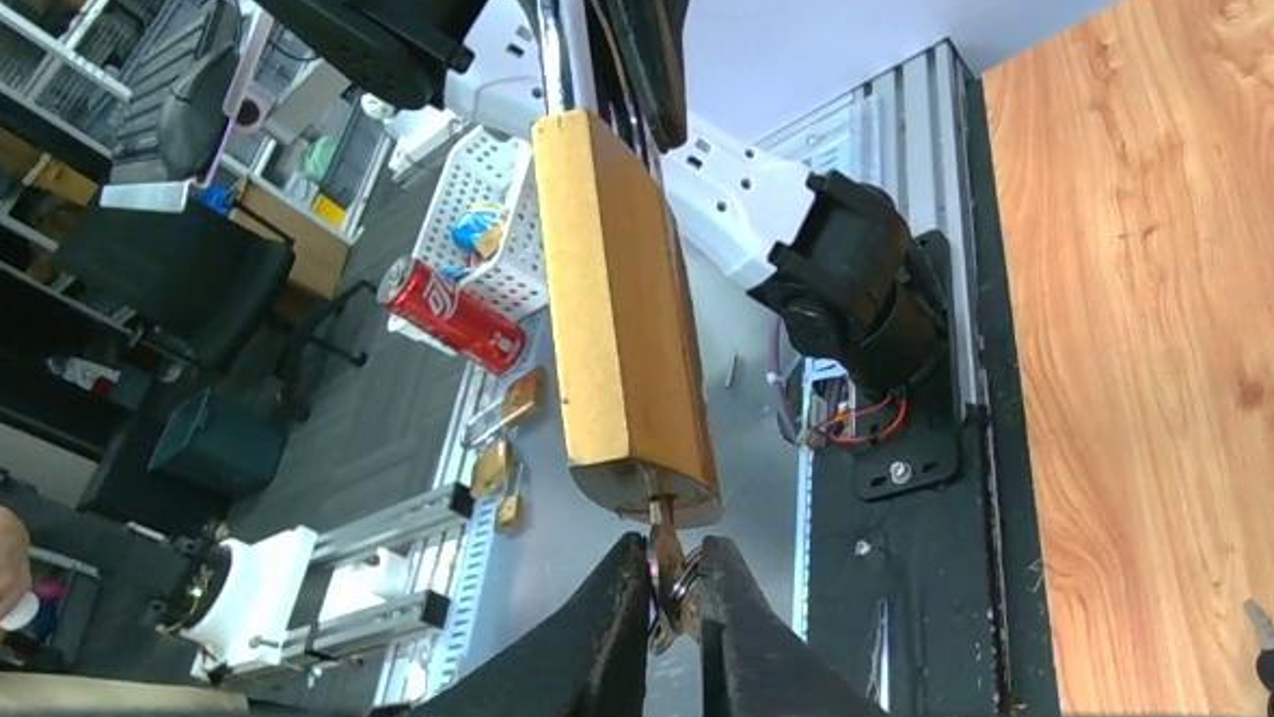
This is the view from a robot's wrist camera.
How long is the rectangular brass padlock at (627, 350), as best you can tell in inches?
2.4
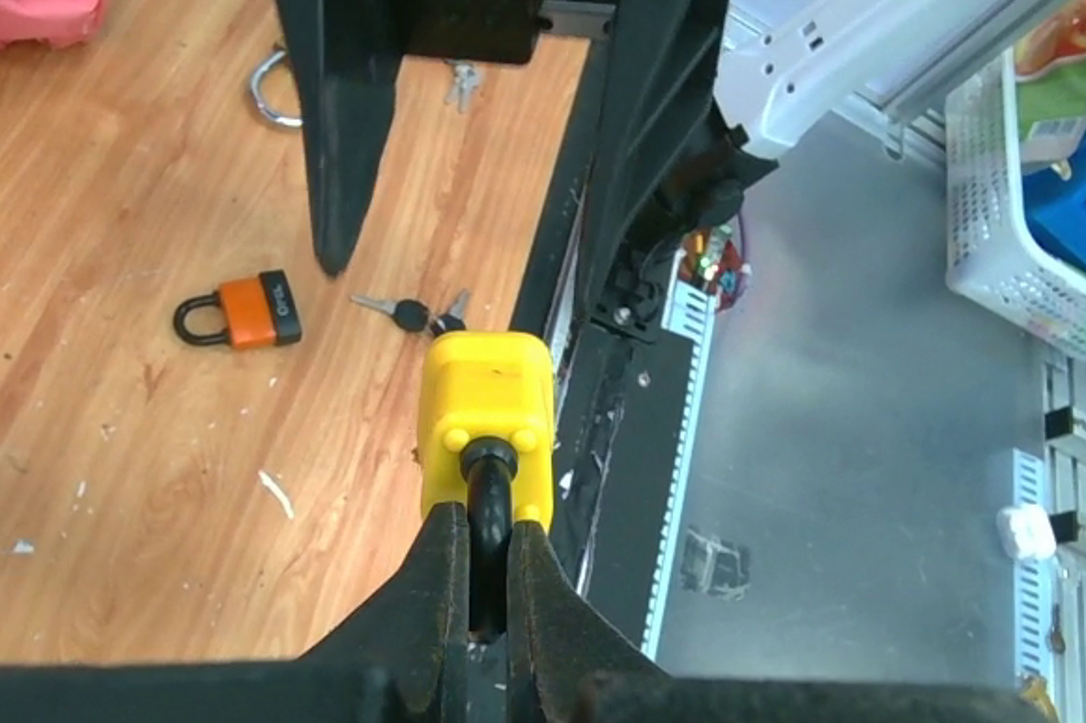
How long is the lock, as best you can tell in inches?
2.9
